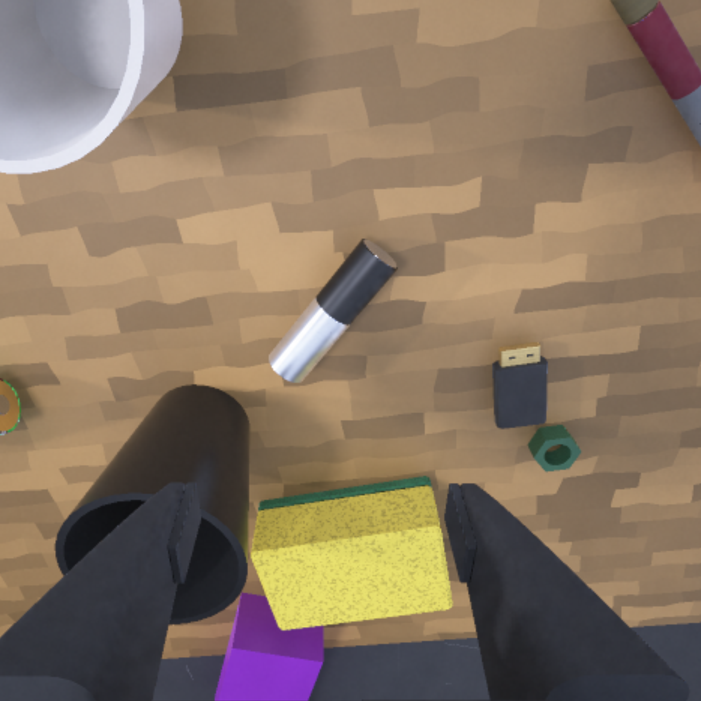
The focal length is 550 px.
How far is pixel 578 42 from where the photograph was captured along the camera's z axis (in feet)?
0.623

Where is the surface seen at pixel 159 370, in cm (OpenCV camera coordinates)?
(-8.7, 0.9, 24.9)

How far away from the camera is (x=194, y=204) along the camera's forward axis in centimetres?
21.3

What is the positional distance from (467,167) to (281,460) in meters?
0.161

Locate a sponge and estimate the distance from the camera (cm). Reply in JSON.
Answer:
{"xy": [352, 554], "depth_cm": 25.8}

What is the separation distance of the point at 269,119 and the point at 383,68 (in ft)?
0.144

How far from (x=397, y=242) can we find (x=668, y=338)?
0.423 ft

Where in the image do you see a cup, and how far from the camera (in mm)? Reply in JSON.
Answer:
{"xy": [179, 452], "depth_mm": 202}

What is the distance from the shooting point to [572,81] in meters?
0.196

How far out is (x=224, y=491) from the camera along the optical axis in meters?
0.199

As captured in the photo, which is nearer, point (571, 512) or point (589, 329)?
point (589, 329)

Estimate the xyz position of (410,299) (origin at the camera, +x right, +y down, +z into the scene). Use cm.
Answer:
(2.5, -2.2, 23.5)

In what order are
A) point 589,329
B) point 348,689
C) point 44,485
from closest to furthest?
point 589,329 → point 44,485 → point 348,689

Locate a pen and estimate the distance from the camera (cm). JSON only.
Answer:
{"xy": [685, 84], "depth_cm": 18.8}

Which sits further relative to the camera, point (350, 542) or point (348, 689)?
point (348, 689)

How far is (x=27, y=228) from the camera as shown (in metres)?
0.216

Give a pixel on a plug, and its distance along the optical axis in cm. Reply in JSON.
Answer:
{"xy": [520, 386], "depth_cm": 24.8}

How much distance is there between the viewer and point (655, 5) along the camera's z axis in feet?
0.578

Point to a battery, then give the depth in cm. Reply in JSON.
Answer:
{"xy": [332, 311], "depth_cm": 21.7}

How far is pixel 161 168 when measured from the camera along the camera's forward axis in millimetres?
206

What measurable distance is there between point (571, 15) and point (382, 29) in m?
0.063

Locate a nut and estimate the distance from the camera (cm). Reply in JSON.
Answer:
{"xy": [556, 455], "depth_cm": 27.4}

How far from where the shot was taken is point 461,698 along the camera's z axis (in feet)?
1.254
